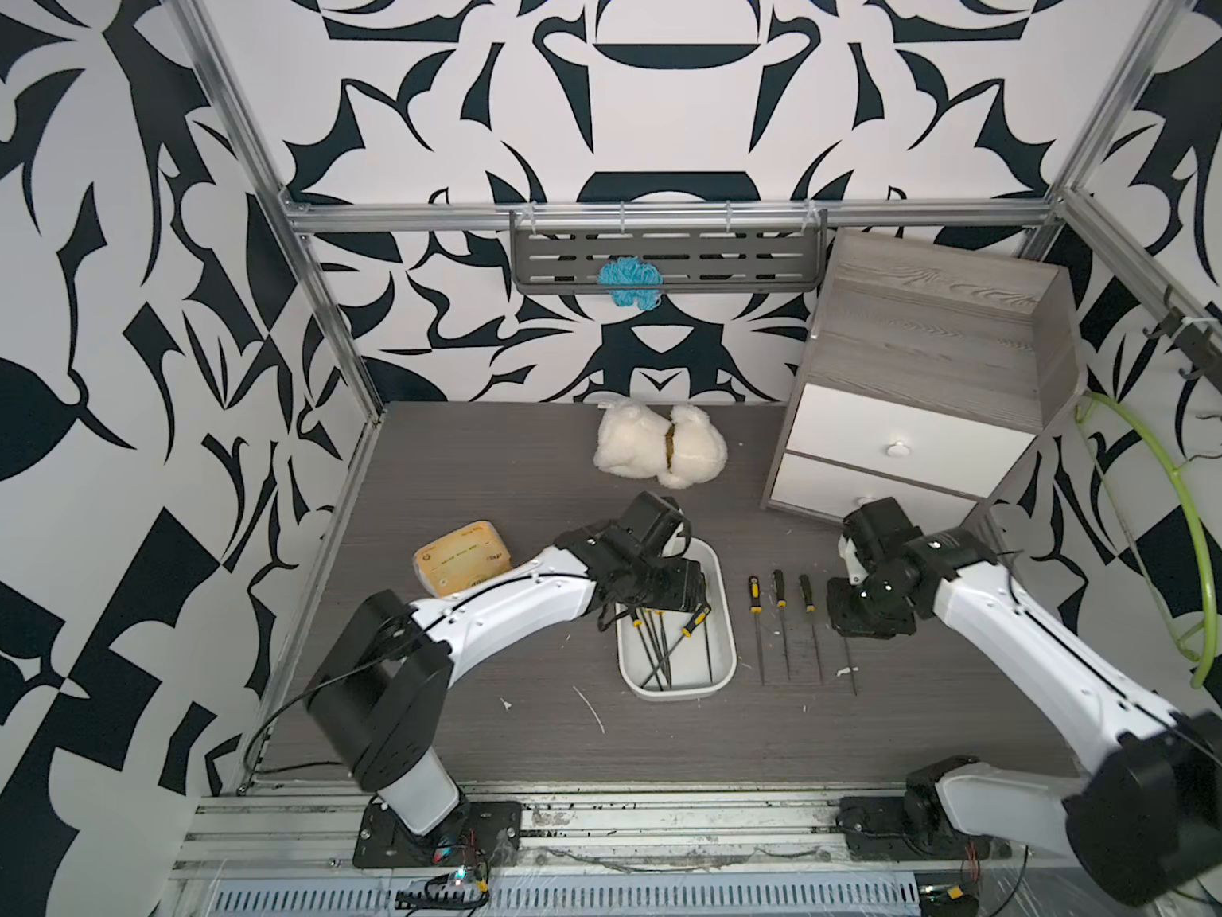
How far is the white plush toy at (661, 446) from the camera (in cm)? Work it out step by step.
Edge pixels: (594, 446), (728, 446)
True size: about 23.3 cm
Size in the image = 728 - 594 = 134 px
Focal length: about 600 px
Distance = focal length * true size / size in the image = 600 * 23.3 / 134 = 104.3 cm
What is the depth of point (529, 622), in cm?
54.7
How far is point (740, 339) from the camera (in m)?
1.15
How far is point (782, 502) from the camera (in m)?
1.06
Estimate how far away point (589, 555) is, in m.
0.62
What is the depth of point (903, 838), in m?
0.74
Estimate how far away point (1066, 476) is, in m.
0.94
